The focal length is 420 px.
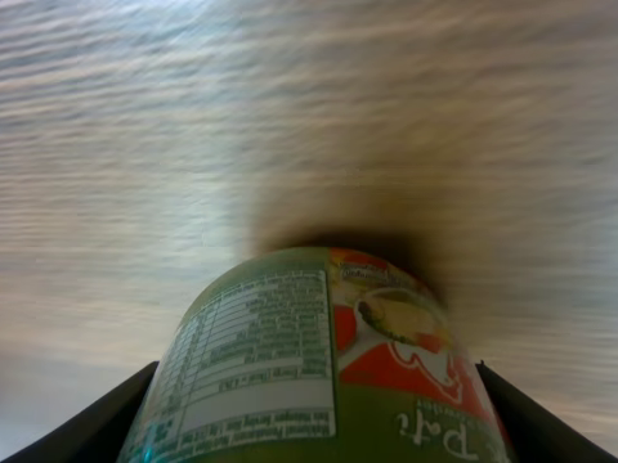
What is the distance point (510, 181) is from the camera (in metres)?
0.075

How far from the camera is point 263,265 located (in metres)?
0.085

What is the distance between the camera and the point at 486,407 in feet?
0.221

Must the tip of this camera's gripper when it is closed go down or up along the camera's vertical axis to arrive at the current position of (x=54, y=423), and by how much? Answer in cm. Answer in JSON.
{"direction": "down", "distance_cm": 7.5}

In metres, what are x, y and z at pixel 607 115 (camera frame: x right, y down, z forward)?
(0.047, -0.018, 0.064)

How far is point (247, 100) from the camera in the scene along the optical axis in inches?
3.12

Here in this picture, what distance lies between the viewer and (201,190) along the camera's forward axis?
97mm

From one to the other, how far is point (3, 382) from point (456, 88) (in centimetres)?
25.7

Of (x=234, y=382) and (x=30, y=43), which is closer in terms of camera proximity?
(x=234, y=382)

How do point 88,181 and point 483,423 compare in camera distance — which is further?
point 88,181

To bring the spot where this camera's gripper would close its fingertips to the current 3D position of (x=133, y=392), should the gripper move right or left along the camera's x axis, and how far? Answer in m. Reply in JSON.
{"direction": "left", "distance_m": 0.035}

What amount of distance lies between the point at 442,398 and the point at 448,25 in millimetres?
56

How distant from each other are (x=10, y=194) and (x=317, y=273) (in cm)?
9.4

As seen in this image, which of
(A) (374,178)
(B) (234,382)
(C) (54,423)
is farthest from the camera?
(C) (54,423)

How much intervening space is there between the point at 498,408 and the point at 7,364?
0.719 feet

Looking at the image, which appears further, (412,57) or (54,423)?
(54,423)

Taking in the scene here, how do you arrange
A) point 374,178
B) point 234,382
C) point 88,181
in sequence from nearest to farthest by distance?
point 234,382 → point 374,178 → point 88,181

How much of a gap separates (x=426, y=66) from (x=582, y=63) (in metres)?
0.023

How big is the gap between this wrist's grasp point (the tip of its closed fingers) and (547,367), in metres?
0.059

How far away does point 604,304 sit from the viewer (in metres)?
0.086

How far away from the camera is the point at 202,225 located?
0.104 meters

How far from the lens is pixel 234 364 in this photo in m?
0.064

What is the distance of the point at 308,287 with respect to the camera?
76 mm

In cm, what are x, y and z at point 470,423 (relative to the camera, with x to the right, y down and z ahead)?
(2.4, 2.8, 6.0)

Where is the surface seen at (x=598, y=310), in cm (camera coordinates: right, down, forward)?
(6.3, 1.7, 8.8)

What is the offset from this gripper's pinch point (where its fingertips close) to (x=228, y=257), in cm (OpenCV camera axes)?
(-2.3, -2.8, 1.4)

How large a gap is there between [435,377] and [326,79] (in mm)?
53
